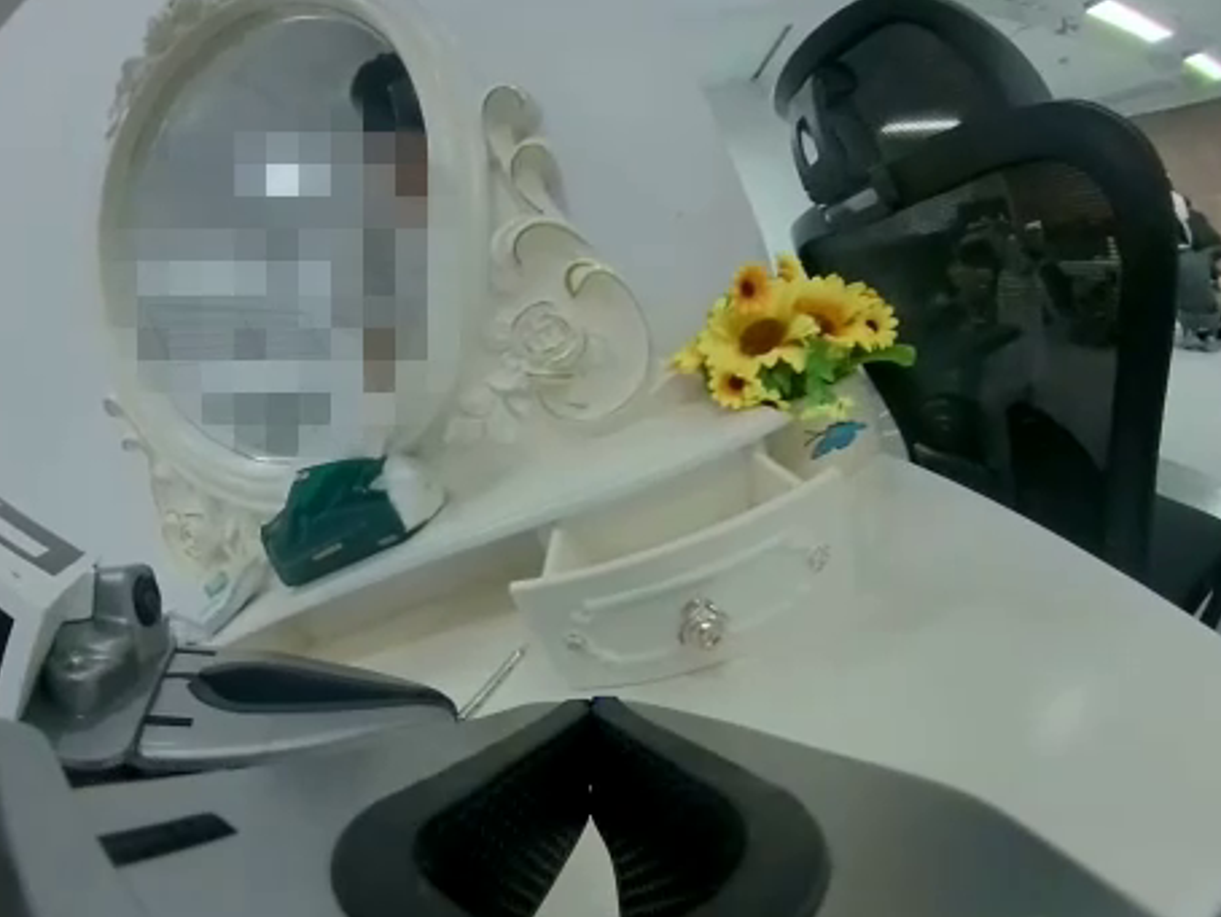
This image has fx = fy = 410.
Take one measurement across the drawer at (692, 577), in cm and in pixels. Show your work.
Actual span: about 16.7 cm
Edge pixels: (539, 637), (848, 518)
Span in pixels = sqrt((848 - 539)^2 + (637 - 518)^2) = 331 px
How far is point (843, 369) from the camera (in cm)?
26.1
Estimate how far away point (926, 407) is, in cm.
46.8
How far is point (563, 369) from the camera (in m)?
0.337
